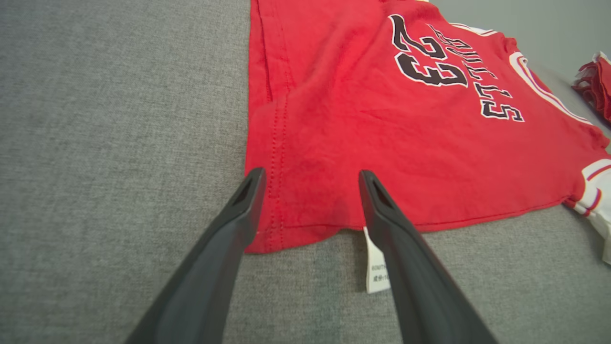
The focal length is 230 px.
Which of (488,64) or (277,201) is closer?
(277,201)

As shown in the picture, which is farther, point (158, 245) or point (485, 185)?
point (485, 185)

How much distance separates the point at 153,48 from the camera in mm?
144

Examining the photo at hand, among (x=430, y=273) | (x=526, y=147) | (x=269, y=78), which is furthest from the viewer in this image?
(x=526, y=147)

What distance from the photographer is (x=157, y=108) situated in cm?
12.5

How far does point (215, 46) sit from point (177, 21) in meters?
0.036

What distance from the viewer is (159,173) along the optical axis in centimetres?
11.0

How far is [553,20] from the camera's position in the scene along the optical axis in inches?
26.27

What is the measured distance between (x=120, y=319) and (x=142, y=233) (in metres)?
0.033

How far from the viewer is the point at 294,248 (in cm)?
11.4

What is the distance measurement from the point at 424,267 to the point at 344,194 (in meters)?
0.066

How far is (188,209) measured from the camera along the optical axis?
10.7cm

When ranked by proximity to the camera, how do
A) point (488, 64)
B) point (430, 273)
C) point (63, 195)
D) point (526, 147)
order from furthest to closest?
point (488, 64), point (526, 147), point (63, 195), point (430, 273)

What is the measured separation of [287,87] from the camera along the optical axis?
0.505 feet

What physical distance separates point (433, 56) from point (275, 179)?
8.97 inches

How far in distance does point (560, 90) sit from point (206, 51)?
21.25 inches

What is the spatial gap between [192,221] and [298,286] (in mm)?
57

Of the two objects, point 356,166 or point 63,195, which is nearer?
point 63,195

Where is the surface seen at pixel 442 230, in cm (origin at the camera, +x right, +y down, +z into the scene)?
(8.5, 4.1, 14.0)

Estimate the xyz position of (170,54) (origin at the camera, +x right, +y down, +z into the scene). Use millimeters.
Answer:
(-84, -70, 145)

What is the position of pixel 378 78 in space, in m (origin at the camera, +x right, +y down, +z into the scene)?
(0.061, -0.069, 0.187)

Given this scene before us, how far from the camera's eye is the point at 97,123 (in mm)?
112

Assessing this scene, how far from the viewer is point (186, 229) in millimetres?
104
